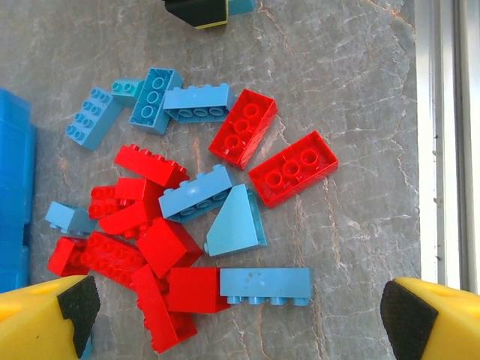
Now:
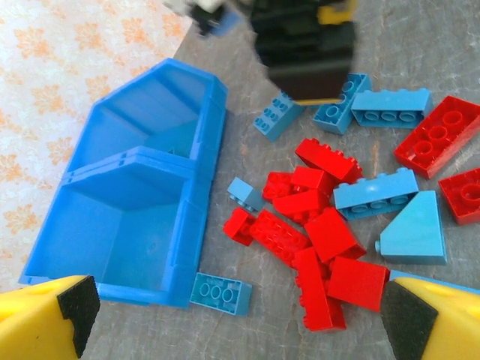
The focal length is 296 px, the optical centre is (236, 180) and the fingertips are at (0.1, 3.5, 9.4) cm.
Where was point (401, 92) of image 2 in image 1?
[206, 88]
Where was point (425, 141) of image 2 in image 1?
[233, 135]
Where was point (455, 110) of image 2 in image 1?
[251, 103]
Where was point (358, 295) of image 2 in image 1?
[197, 303]
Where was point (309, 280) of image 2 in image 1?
[149, 300]
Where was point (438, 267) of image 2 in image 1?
[261, 250]
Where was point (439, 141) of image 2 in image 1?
[243, 133]
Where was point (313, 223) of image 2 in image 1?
[144, 238]
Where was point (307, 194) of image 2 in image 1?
[134, 207]
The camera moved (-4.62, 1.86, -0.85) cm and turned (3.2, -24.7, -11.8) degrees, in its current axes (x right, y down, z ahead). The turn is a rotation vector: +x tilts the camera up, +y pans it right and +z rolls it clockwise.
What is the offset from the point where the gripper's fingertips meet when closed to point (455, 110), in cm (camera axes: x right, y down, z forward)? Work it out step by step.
Same point in image 1: (251, 103)
Lens distortion: small
Without the rotation = (251, 103) rotated by (-3.2, 24.7, 11.8) degrees = (405, 131)
Disparity in x = 405 − 455 = -50 px
Pixels from centre = 405 − 236 = 169 px
Depth = (focal length × move right − pixels from centre × move ahead) / disparity = (296 × (-4.62) − 169 × (-0.85)) / (-50) = (-1367.52 − (-143.65)) / (-50) = -1223.87 / (-50) = 24.5 cm
Right of the camera ≈ 18.4 cm
Down from the camera ≈ -5.9 cm
From the fingertips = (right, down, depth) − fingertips = (18.4, -5.9, 24.5) − (0.1, 3.5, 9.4) = (18.3, -9.4, 15.1) cm
Would the fingertips close on that exact spot? no
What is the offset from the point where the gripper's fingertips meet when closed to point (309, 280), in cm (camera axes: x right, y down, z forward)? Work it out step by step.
Same point in image 1: (149, 300)
Lens distortion: small
Without the rotation = (149, 300) rotated by (-3.2, 24.7, 11.8) degrees = (254, 307)
Disparity in x = 254 − 309 = -55 px
Pixels from centre = 254 − 236 = 18 px
Depth = (focal length × move right − pixels from centre × move ahead) / disparity = (296 × (-4.62) − 18 × (-0.85)) / (-55) = (-1367.52 − (-15.3)) / (-55) = -1352.22 / (-55) = 24.6 cm
Right of the camera = (x − centre x) × depth / focal length = (309 − 236) × 24.6 / 296 = 6.1 cm
Down from the camera = (y − centre y) × depth / focal length = (280 − 180) × 24.6 / 296 = 8.3 cm
From the fingertips = (right, down, depth) − fingertips = (6.1, 8.3, 24.6) − (0.1, 3.5, 9.4) = (6.0, 4.8, 15.2) cm
Would the fingertips close on that exact spot? no
